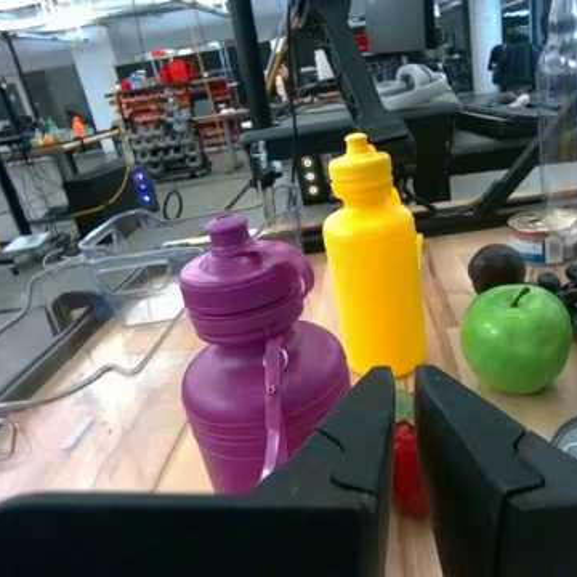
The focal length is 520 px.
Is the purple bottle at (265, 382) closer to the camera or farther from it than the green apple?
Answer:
Closer.
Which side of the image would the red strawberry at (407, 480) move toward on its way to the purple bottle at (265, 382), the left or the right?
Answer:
Left.
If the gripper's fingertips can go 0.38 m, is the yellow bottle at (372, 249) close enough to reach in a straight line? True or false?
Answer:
True.
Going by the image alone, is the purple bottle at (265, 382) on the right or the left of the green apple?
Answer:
Left.
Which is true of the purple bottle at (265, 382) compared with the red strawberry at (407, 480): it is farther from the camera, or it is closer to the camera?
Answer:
Closer.
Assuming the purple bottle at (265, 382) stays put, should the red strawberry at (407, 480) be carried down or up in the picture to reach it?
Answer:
Up.
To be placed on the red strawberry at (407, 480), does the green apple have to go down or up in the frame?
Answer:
Down.
